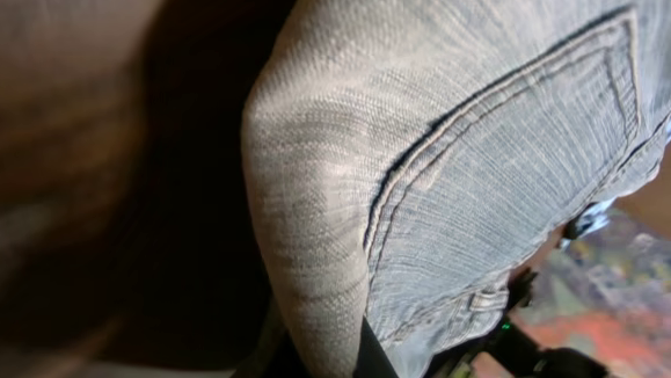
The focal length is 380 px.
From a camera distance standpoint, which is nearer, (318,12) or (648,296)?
(318,12)

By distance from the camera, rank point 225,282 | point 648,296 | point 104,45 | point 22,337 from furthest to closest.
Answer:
point 648,296, point 225,282, point 22,337, point 104,45

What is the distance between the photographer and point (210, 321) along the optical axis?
0.125 meters

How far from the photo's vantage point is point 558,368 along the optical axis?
48.6 cm

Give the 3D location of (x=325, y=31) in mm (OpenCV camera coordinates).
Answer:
(-2, -29, 69)

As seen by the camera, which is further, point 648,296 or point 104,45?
point 648,296

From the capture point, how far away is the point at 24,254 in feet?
0.240

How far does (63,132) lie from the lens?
0.215 ft

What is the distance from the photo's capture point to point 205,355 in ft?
0.439

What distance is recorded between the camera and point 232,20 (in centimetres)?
7.4

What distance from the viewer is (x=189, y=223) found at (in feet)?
0.312

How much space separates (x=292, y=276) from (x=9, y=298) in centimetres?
6.0

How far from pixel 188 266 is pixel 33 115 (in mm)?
55

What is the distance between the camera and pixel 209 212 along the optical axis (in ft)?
0.319

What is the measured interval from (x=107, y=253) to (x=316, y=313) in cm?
5.2

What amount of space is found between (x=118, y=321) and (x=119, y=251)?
25mm

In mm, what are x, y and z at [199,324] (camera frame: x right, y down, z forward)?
(-44, 44, 122)

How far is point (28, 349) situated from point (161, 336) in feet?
0.112

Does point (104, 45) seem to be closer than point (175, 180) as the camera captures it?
Yes

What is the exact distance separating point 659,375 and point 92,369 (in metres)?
1.241

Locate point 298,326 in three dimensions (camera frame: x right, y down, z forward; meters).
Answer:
(-0.007, 0.027, 0.073)

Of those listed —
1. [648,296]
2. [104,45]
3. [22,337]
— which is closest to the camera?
[104,45]

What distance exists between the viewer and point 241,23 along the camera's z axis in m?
0.075
